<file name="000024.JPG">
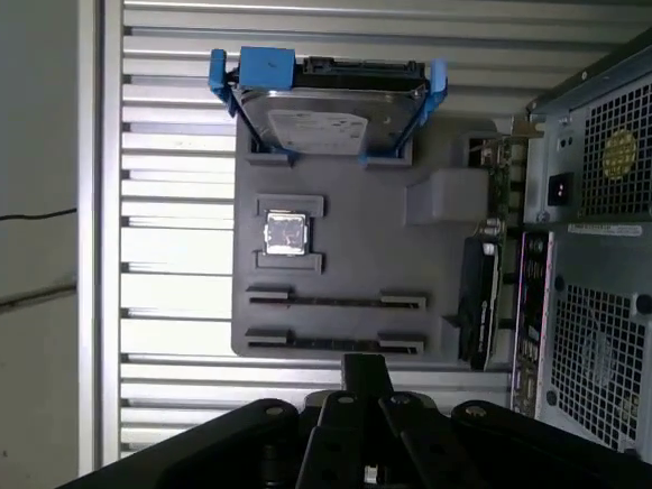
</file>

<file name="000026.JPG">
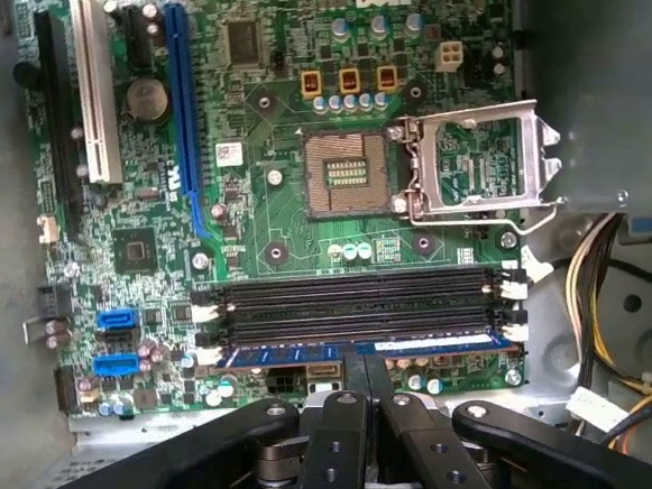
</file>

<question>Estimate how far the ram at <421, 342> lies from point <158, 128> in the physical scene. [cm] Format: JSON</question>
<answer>{"value_cm": 16.5}</answer>
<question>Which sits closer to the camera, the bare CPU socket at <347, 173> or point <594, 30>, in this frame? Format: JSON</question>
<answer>{"value": "point <594, 30>"}</answer>
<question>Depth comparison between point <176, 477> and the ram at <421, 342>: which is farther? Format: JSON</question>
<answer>{"value": "ram at <421, 342>"}</answer>
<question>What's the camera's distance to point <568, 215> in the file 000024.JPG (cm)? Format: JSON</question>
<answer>{"value_cm": 32.6}</answer>
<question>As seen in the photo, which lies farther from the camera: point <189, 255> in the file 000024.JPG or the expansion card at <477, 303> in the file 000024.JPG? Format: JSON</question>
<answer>{"value": "point <189, 255> in the file 000024.JPG"}</answer>
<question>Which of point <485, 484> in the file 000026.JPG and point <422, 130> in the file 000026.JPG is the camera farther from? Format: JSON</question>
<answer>{"value": "point <422, 130> in the file 000026.JPG"}</answer>
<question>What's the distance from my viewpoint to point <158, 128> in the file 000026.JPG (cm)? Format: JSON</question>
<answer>{"value_cm": 22.1}</answer>
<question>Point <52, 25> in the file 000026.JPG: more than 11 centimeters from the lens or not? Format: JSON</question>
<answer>{"value": true}</answer>
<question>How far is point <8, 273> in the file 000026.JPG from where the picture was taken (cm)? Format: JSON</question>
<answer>{"value_cm": 20.5}</answer>
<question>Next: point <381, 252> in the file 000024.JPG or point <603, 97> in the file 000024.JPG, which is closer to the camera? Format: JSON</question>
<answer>{"value": "point <603, 97> in the file 000024.JPG"}</answer>
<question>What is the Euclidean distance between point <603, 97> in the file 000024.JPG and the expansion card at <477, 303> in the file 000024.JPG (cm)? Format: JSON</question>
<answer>{"value_cm": 15.8}</answer>
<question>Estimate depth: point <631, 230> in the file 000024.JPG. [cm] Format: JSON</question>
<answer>{"value_cm": 23.5}</answer>
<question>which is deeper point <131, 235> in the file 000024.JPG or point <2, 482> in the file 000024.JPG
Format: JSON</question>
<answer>{"value": "point <2, 482> in the file 000024.JPG"}</answer>
